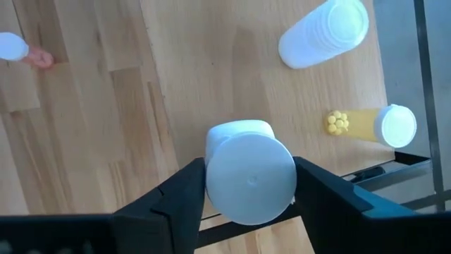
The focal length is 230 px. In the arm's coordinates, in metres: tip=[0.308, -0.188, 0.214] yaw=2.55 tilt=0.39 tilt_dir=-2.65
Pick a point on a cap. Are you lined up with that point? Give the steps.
Cap: at (250, 152)
Going straight down, the gripper lands at: (252, 166)
Offset right in the image ≈ -0.006 m
Offset up in the image ≈ 0.009 m
Image right, in the arm's axes = (cos(yaw), sin(yaw)) = (cos(2.55), sin(2.55)) = (-0.830, 0.558)
Image up, in the arm's axes = (-sin(yaw), cos(yaw)) = (-0.558, -0.830)
Move = offset right × image right + offset up × image up = -0.006 × (-0.830, 0.558) + 0.009 × (-0.558, -0.830) = (0.000, -0.011) m
New position = tip + move = (0.308, -0.188) + (0.000, -0.011) = (0.308, -0.199) m
Distance to move = √(0.000² + (-0.011)²) = 0.011 m
Lined up (within 0.02 m)? 0.011 < 0.02, so yes
